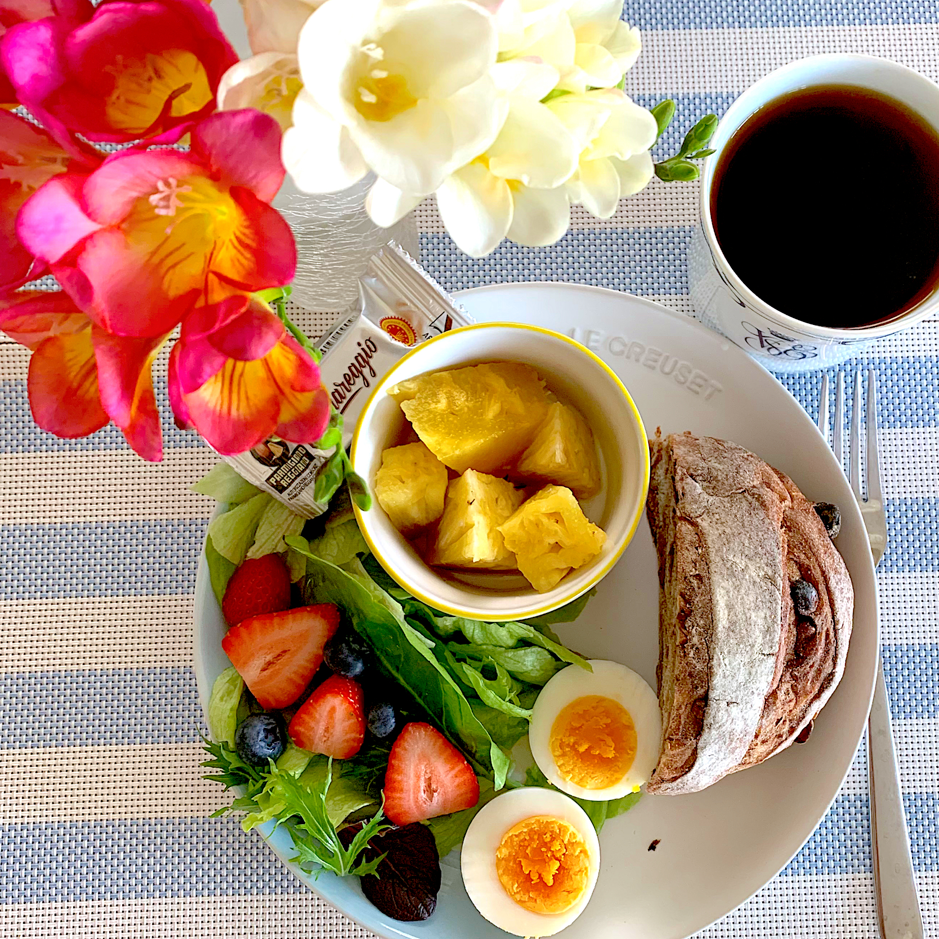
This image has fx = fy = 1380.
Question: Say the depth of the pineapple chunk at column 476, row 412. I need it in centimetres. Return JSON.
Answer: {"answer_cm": 42.1}

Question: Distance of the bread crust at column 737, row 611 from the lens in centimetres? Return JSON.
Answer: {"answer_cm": 43.1}

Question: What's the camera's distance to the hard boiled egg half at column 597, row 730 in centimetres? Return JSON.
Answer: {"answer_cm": 46.5}

